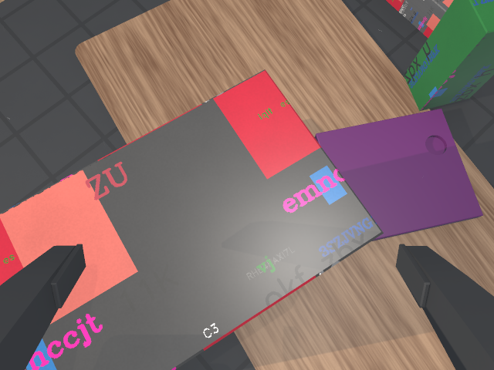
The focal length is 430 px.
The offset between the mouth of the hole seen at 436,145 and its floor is 0.4 centimeters.
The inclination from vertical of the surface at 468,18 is 0 degrees.
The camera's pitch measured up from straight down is 17 degrees.
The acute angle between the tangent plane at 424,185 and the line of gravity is 90 degrees.
